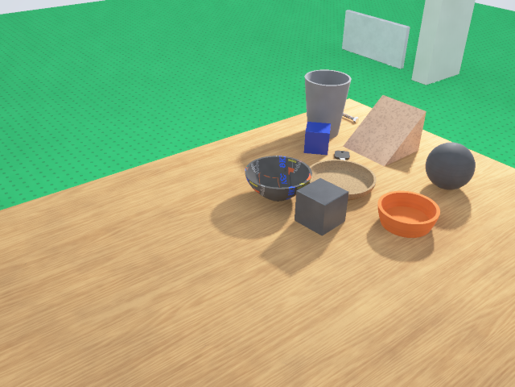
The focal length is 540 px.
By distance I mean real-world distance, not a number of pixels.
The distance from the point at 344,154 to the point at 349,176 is 7 cm.
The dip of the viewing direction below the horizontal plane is 32 deg.
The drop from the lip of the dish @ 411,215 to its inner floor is 2 cm.
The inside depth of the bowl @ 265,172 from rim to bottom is 3 cm.
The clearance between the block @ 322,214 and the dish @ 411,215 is 4 cm.
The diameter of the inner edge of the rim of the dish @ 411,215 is 7 cm.
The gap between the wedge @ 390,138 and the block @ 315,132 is 2 cm.
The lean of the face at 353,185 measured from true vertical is 90 deg.
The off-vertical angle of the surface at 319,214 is 0 deg.
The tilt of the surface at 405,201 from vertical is 16 deg.
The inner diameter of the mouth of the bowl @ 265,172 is 8 cm.
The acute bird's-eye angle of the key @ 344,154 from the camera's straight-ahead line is 6 deg.
